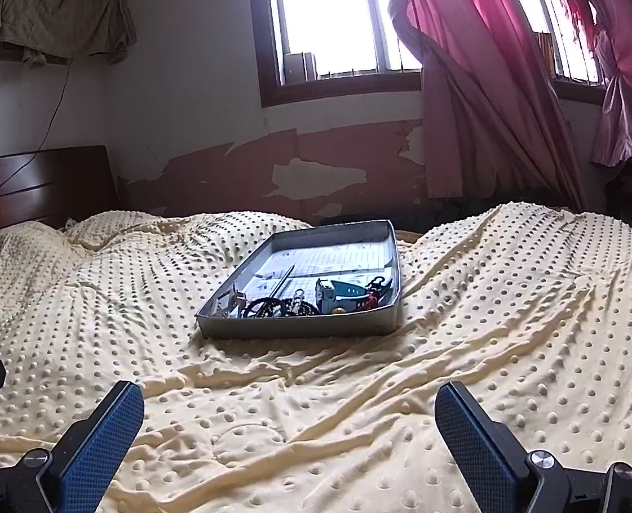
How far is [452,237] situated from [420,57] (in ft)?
3.12

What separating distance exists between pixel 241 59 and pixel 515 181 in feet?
3.95

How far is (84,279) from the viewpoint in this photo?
1.722ft

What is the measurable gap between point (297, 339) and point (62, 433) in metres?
0.27

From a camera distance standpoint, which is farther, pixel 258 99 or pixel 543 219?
pixel 258 99

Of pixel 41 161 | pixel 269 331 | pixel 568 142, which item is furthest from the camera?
pixel 41 161

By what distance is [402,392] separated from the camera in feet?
0.89

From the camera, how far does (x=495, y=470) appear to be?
0.215ft

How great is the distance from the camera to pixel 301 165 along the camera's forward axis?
1.37m

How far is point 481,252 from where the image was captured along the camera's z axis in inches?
20.03

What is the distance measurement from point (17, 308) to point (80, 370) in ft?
1.23

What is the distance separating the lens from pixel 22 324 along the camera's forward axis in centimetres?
35.5

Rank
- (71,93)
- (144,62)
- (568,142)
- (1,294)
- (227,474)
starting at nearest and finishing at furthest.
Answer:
(227,474), (1,294), (568,142), (71,93), (144,62)

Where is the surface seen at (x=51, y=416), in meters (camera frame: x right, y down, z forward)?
(-0.241, 0.143, 0.223)

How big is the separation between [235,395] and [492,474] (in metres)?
0.27

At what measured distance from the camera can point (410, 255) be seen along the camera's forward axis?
0.59 m

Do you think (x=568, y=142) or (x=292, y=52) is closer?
(x=568, y=142)

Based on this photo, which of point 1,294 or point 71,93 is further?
point 71,93

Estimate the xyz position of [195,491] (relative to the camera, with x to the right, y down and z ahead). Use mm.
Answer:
(-72, 144, 167)

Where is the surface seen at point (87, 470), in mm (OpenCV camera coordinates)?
(-57, 53, 61)

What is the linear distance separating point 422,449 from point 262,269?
0.47m

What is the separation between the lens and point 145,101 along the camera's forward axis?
1.45 m

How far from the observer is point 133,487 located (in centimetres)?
17.0
